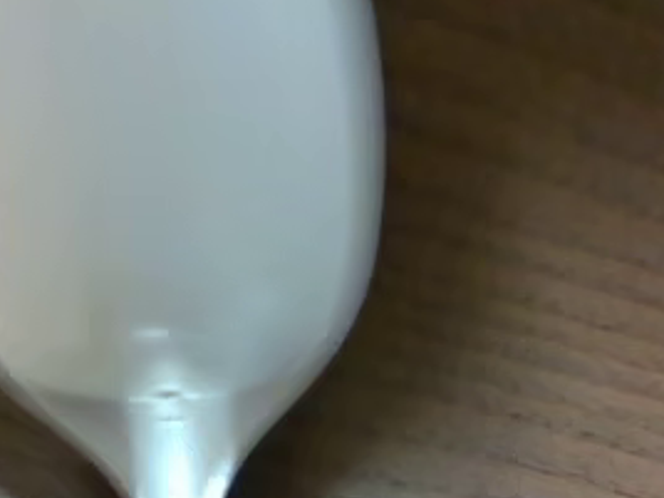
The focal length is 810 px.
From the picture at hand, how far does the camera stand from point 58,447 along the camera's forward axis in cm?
7.9

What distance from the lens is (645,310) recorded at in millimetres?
84

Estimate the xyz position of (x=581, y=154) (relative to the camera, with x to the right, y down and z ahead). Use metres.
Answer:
(0.021, -0.008, 0.076)

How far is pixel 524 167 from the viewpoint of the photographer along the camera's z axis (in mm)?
75

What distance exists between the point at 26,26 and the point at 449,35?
0.111 feet

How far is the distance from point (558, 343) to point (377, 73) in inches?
1.32

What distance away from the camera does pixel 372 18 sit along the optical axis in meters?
0.067

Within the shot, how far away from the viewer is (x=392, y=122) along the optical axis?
72mm

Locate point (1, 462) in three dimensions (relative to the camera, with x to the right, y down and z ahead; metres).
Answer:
(-0.034, 0.022, 0.078)

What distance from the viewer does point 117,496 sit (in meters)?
0.083

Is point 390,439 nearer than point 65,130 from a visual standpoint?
No

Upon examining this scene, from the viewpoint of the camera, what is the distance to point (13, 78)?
0.062 metres

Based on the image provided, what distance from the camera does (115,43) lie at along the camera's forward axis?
0.062m

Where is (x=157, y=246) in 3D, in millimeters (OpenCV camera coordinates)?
(-15, 0, 69)

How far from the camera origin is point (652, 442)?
91 mm

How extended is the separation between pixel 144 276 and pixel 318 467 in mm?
30

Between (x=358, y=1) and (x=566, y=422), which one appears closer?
(x=358, y=1)
